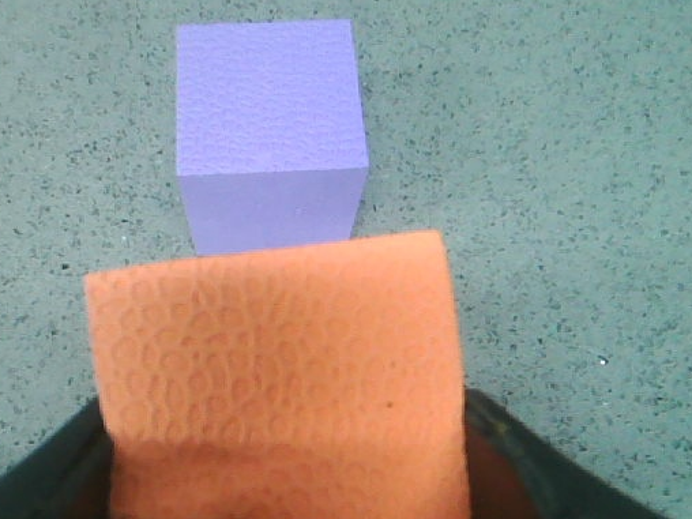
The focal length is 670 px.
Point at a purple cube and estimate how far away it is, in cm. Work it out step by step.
Location: (271, 139)
Endpoints: (177, 140), (363, 131)
Apparent size = sqrt((363 - 177)**2 + (140 - 131)**2) = 186 px
True size ~ 5.9 cm
Distance from the camera = focal length * true size / apparent size = 670 * 5.9 / 186 = 21.3 cm
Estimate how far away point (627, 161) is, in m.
0.281
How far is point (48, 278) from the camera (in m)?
0.256
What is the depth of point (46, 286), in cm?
25.5
